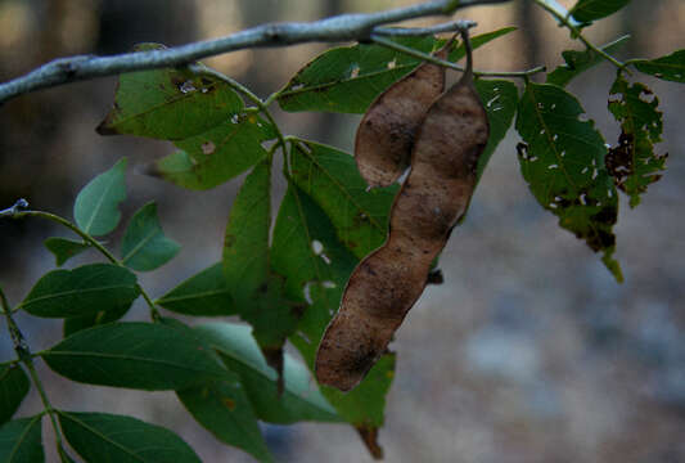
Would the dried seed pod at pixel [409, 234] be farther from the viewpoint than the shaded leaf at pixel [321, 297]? nope
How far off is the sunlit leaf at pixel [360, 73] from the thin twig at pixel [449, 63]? about 4.4 centimetres
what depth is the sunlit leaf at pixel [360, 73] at about 29.9 centimetres
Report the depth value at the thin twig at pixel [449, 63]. about 26.3 centimetres
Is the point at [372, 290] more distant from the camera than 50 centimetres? nope
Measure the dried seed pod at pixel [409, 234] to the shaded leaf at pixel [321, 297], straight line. about 7.5 centimetres
